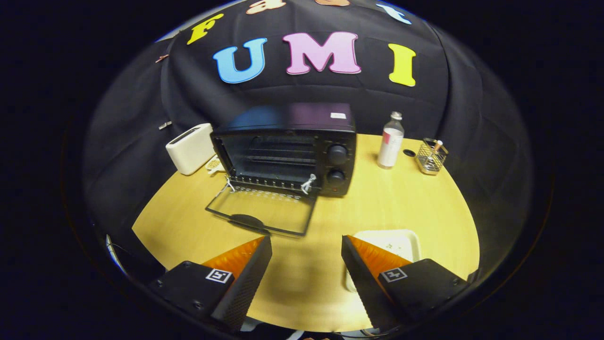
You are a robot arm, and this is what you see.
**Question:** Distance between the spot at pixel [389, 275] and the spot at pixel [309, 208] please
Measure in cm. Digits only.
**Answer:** 31.0

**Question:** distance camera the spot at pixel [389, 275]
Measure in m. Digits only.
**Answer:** 0.060

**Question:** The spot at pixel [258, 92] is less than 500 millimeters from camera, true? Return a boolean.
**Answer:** false

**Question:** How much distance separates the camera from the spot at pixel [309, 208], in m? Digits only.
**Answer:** 0.367

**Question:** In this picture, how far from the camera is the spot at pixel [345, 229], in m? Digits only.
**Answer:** 0.315

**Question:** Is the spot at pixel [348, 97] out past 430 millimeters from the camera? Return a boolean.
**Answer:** true

